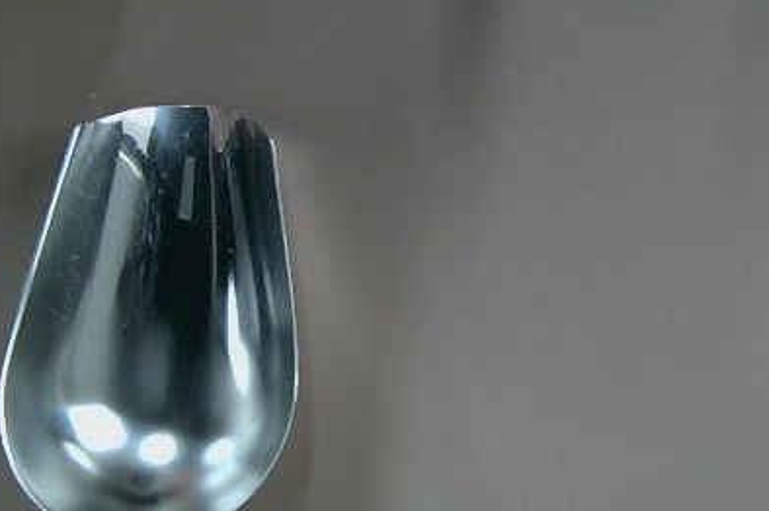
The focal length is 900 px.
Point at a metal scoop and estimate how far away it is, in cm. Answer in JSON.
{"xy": [147, 396], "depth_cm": 29.2}
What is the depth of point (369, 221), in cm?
31.8
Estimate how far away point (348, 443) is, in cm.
32.3
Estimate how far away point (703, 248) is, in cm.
31.4
